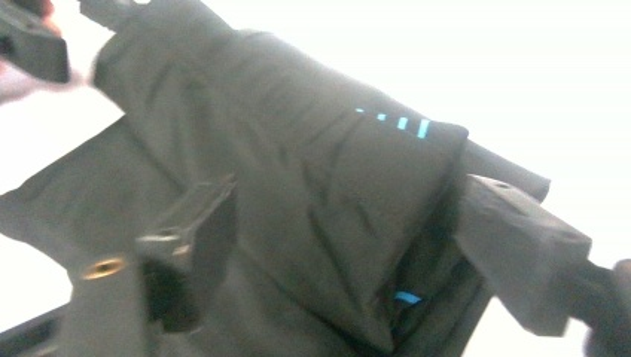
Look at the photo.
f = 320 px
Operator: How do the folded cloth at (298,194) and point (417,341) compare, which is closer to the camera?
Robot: Point (417,341).
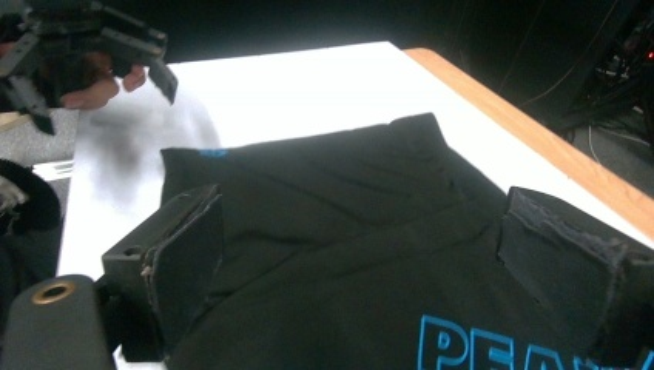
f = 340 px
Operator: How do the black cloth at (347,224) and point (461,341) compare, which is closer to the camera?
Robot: Point (461,341).
